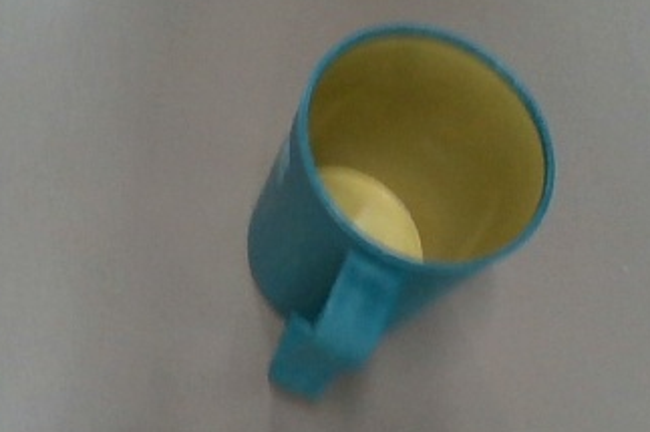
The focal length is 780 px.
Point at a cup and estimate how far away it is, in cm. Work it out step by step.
Location: (415, 165)
Edges: (254, 277), (514, 81)
Size in pixels = sqrt((514 - 254)^2 + (277 - 81)^2) = 326 px
Physical size: about 11.4 cm
Distance = focal length * physical size / size in pixels = 780 * 11.4 / 326 = 27.3 cm
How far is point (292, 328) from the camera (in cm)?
25.7
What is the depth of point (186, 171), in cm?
31.2
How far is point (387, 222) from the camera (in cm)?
31.0
